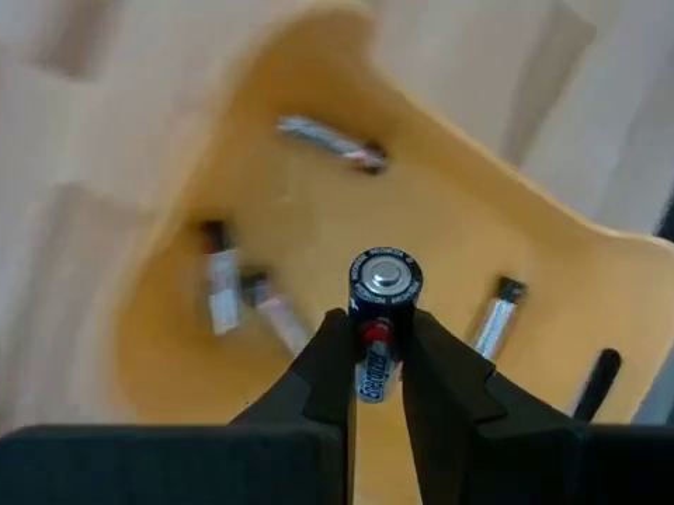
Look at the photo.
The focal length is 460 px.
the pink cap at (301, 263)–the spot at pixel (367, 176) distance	no pink cap in this image
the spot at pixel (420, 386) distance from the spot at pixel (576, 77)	23 centimetres
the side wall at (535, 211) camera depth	23 centimetres
